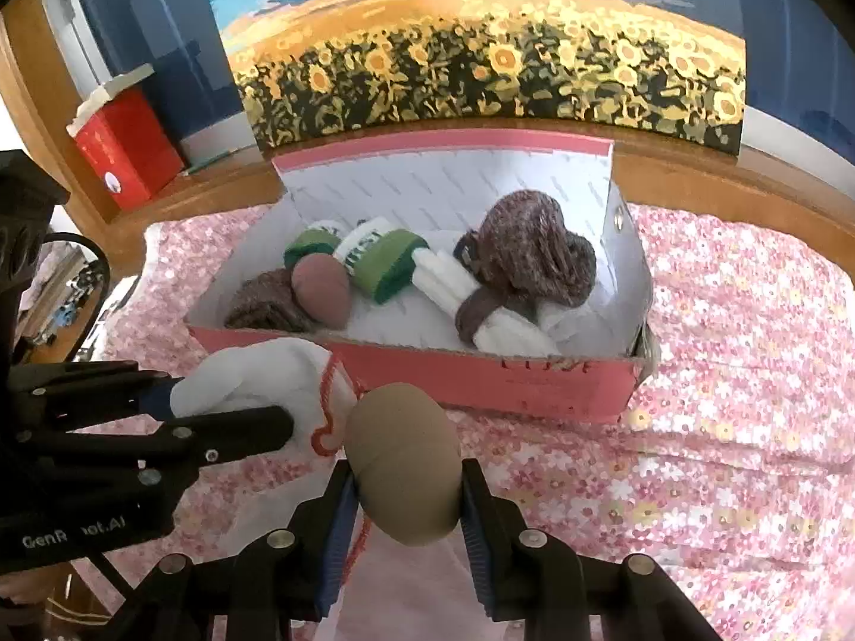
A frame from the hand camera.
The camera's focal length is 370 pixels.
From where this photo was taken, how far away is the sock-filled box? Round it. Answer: 10 inches
